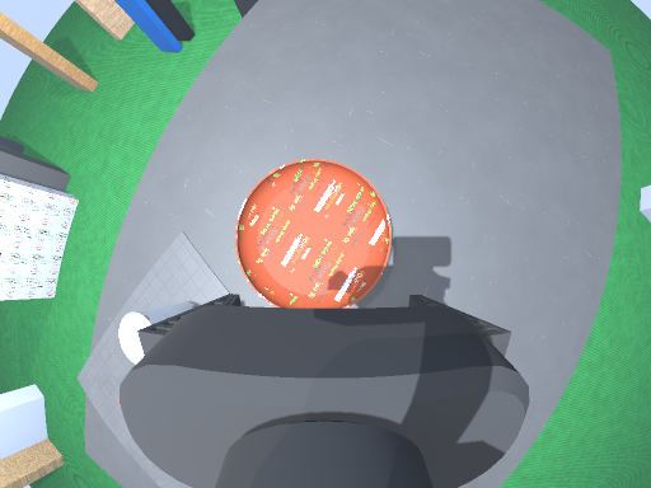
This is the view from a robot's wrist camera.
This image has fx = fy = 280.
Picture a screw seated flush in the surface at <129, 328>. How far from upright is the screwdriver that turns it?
about 0 degrees
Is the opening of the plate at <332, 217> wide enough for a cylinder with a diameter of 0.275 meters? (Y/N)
N
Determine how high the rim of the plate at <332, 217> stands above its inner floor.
about 0.022 meters
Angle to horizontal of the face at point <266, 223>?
about 2 degrees
